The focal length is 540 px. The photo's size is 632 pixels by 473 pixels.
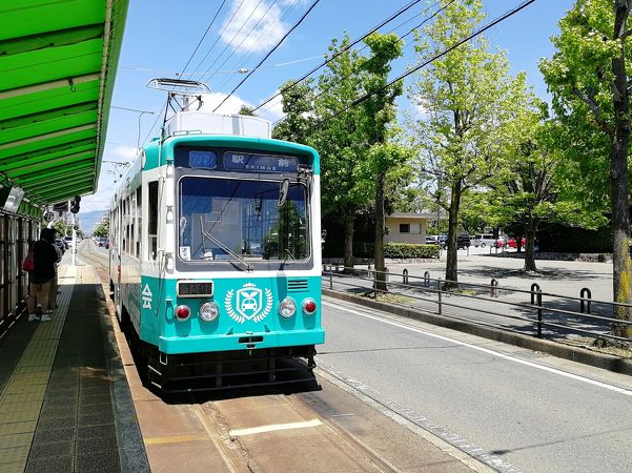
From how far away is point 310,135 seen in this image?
3112 cm

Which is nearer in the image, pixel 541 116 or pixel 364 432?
pixel 364 432

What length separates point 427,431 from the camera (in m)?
5.84

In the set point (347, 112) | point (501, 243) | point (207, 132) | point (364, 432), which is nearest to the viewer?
point (364, 432)

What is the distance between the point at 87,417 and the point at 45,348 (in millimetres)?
4143

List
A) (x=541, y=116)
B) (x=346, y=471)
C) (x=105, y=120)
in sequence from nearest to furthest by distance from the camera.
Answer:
1. (x=346, y=471)
2. (x=105, y=120)
3. (x=541, y=116)

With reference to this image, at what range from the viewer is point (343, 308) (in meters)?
16.4

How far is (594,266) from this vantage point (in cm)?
3561

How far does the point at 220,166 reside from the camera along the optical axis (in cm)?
661

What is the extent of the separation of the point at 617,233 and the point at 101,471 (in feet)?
30.5

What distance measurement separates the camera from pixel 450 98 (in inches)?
760

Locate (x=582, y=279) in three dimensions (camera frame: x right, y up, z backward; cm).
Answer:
(1313, -210, -2690)

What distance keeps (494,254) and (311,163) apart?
44554 mm

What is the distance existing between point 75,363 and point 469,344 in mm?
7257

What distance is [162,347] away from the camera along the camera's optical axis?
6.20m

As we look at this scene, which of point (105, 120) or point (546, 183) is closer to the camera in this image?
point (105, 120)

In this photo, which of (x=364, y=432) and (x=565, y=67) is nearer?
(x=364, y=432)

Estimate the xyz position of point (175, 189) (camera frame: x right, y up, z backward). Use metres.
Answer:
(-1.66, 0.55, -6.38)

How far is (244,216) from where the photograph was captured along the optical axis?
6696 millimetres

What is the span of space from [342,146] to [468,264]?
49.7ft

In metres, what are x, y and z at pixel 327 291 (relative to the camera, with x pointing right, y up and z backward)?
(0.44, -2.10, -20.65)

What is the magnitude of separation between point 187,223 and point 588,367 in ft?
22.7

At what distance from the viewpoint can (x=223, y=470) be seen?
4.62 m
